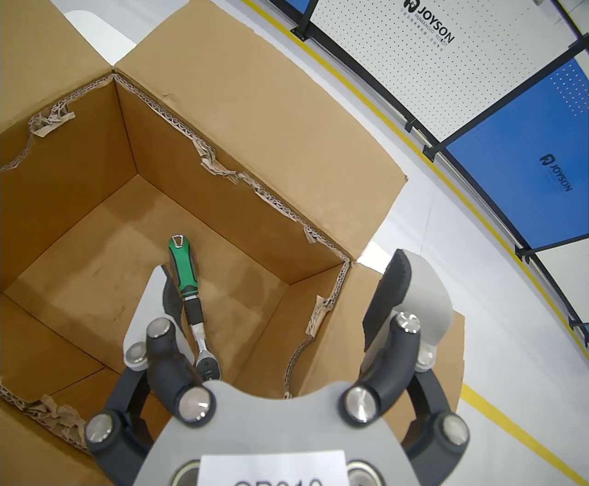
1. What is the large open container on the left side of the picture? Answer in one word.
Box
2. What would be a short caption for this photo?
Robot gripper over an open box
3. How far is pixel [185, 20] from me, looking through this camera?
19.8 cm
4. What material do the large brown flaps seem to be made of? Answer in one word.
Cardboard
